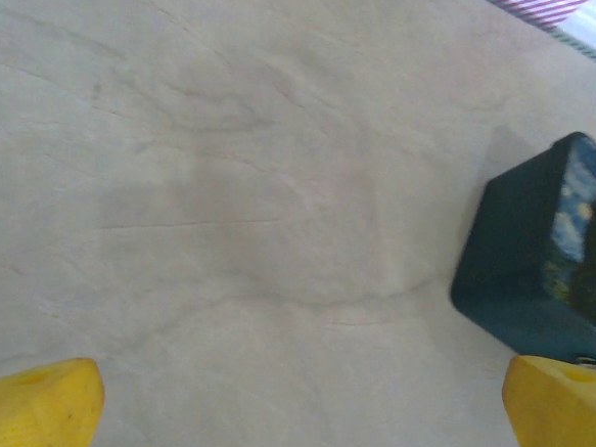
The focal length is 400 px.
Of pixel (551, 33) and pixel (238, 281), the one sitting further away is pixel (551, 33).
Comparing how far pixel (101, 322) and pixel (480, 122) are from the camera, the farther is pixel (480, 122).
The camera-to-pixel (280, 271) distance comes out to 23.6 cm.
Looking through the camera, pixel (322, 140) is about 27.8 cm away.
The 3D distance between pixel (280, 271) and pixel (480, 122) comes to 23.4 cm.
